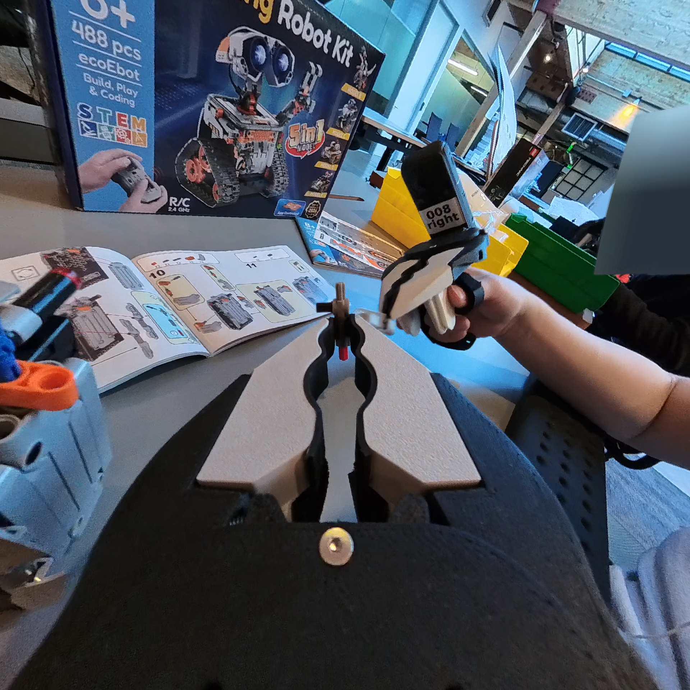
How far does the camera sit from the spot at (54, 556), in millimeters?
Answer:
99 mm
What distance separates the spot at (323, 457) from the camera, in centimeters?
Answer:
18.8 cm
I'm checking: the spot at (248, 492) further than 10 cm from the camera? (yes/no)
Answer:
no
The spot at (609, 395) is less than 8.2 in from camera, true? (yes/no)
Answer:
no
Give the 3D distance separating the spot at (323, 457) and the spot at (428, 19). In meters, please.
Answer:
7.146 m
